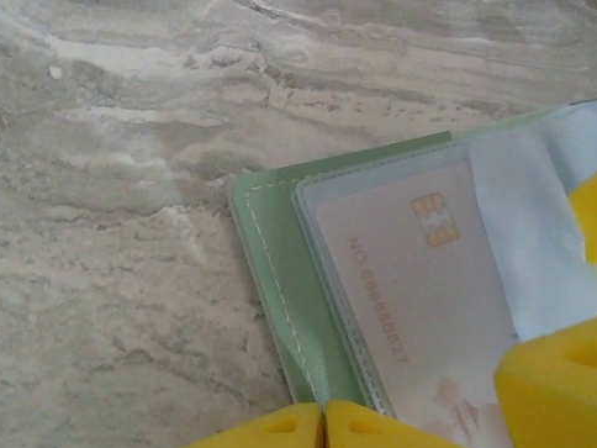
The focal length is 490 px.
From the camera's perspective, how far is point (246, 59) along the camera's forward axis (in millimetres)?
116

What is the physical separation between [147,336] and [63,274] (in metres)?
0.019

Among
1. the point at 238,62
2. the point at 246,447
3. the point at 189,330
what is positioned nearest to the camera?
the point at 246,447

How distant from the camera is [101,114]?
0.103 m

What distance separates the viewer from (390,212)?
0.108m

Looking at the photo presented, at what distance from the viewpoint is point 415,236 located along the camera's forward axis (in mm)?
107

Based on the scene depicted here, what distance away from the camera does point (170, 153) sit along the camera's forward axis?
0.104m

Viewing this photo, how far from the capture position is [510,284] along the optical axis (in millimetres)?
107

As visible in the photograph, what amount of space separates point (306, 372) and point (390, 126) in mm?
63

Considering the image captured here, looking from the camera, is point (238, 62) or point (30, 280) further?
point (238, 62)

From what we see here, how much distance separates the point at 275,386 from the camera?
0.312ft

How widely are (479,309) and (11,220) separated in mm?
96

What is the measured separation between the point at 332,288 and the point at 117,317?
0.042 metres

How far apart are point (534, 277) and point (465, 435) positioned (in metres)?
0.039

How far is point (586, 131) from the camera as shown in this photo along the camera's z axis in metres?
0.127

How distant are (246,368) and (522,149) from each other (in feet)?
0.280

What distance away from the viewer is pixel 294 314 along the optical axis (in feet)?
0.322

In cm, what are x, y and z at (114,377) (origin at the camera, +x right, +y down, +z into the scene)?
(-3.4, 2.8, 8.9)

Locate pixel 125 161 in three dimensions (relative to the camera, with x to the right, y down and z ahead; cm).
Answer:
(-3.5, -1.3, 10.1)

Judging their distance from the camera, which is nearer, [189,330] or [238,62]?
[189,330]

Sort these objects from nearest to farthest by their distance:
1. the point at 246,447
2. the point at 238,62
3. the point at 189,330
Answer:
the point at 246,447 → the point at 189,330 → the point at 238,62

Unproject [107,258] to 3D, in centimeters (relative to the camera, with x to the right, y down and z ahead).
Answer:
(-3.7, 0.7, 9.4)
